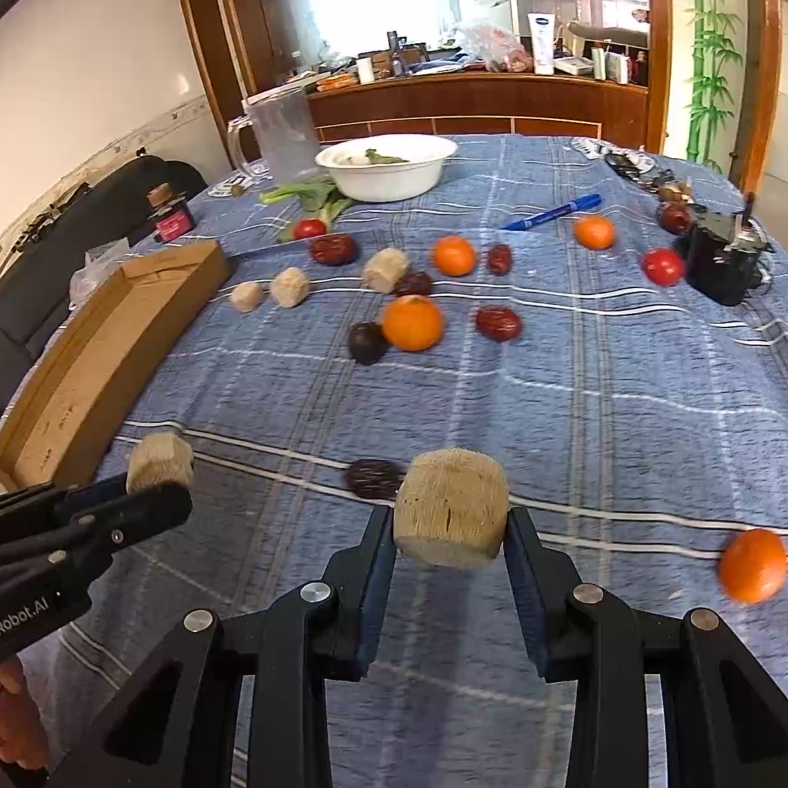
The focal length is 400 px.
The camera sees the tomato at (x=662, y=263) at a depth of 245 millimetres.
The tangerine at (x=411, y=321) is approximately 37 millimetres in width.
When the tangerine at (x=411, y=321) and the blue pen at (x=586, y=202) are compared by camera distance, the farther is the blue pen.
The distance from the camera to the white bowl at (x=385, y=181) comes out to 342 millimetres.
